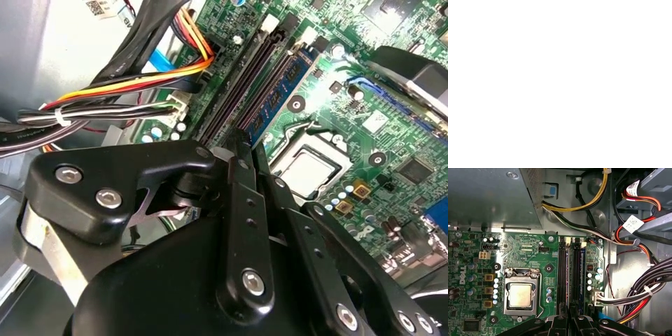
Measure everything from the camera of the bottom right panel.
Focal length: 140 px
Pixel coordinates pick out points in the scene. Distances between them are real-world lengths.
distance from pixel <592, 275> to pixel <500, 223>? Roughly 14.4 cm
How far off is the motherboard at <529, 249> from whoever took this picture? Roughly 20.1 cm
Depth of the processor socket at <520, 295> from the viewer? Roughly 19.2 cm
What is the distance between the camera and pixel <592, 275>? Roughly 19.7 cm
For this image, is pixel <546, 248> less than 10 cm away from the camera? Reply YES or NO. NO
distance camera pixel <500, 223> Roughly 18.2 cm
